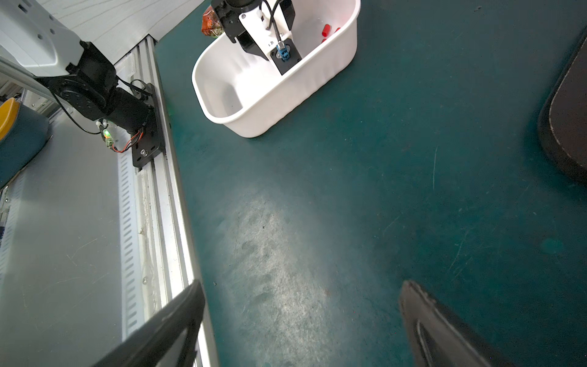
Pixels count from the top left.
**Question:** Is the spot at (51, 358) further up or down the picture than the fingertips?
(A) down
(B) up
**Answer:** (A)

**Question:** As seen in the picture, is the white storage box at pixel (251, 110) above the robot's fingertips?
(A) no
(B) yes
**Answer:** (B)

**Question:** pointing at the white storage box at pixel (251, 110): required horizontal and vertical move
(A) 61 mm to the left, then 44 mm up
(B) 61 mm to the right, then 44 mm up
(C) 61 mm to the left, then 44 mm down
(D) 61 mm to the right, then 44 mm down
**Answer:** (A)

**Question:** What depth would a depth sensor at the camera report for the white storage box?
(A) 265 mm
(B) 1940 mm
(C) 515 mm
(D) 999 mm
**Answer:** (A)

